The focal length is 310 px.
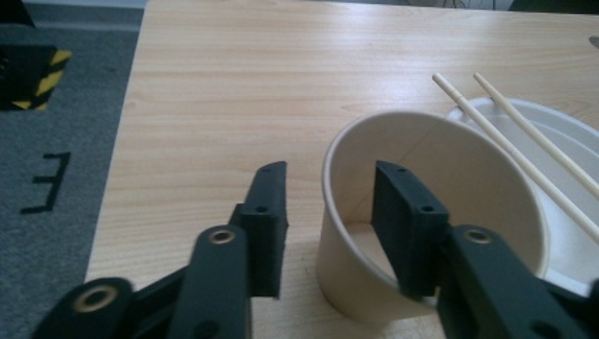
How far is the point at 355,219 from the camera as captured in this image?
6.95 inches

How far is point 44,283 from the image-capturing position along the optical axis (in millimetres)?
670

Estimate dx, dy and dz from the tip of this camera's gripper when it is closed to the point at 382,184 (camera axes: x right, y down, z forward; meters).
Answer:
(0.016, -0.002, -0.016)

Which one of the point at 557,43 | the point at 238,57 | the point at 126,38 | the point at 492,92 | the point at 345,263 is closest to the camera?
the point at 345,263

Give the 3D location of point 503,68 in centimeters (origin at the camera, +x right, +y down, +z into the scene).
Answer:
(21.3, -10.4, 31.5)

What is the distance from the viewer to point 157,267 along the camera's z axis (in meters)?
0.15

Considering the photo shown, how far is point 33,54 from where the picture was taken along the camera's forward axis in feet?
3.58

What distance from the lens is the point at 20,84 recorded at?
3.295 feet

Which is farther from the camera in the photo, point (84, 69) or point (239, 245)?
point (84, 69)

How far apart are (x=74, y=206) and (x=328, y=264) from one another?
887mm

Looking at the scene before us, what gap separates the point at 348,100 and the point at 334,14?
143 mm

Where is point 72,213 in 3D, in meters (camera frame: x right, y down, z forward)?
(-0.575, 0.115, 0.772)

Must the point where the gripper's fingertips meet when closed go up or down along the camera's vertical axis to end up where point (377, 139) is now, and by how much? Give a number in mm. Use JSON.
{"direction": "up", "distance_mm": 19}

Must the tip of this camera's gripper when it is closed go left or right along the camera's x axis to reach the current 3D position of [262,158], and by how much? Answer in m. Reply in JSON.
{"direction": "left", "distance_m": 0.035}

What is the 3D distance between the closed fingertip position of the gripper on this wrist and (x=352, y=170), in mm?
21

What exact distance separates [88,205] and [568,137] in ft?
3.09

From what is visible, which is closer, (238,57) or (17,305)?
(238,57)

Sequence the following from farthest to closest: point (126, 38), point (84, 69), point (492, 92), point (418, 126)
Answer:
point (126, 38)
point (84, 69)
point (492, 92)
point (418, 126)

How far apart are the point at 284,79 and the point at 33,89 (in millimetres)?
1151

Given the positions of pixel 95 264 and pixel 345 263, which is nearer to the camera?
pixel 345 263

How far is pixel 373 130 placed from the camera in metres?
0.13

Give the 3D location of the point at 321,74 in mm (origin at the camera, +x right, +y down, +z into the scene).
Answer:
(20, -82, 265)

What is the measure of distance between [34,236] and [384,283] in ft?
3.06

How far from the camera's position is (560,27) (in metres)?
0.40

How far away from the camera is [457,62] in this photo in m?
0.31

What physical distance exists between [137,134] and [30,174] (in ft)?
2.88

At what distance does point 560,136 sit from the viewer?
0.648 ft
